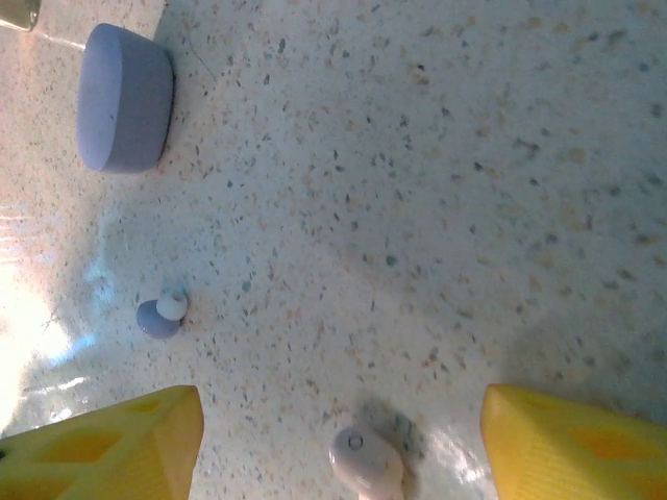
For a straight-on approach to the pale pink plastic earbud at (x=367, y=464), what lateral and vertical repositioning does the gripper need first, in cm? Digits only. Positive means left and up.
[-0.7, -2.5]

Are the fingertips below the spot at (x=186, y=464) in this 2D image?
no

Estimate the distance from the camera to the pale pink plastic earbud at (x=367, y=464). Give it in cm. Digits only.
10.7

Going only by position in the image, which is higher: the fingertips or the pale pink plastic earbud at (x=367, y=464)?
the fingertips

